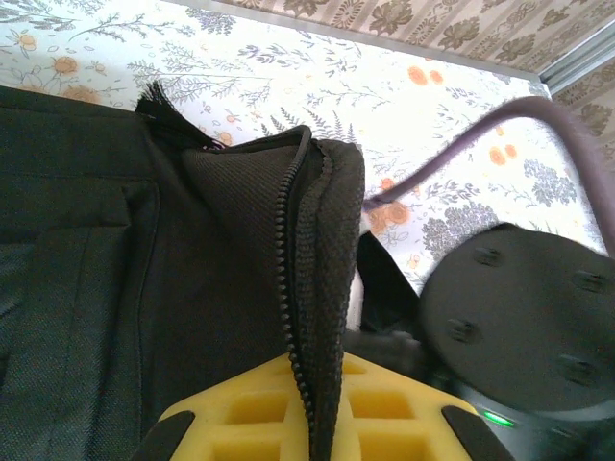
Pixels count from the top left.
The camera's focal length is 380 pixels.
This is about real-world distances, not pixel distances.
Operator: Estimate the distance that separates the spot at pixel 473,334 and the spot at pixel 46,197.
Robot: 31 cm
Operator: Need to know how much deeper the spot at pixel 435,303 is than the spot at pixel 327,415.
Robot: 5 cm
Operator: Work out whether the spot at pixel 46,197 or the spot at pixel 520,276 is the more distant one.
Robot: The spot at pixel 46,197
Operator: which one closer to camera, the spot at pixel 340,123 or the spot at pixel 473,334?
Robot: The spot at pixel 473,334
